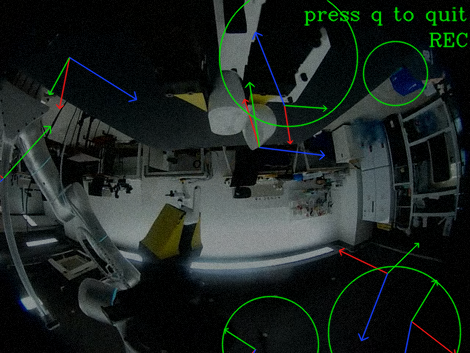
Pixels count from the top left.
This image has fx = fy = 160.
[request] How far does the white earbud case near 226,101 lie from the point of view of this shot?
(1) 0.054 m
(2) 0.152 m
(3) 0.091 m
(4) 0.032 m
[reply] 3
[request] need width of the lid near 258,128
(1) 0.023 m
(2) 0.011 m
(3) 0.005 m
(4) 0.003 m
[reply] 1
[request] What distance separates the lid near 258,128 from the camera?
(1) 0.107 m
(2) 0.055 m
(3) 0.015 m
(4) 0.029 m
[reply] 1
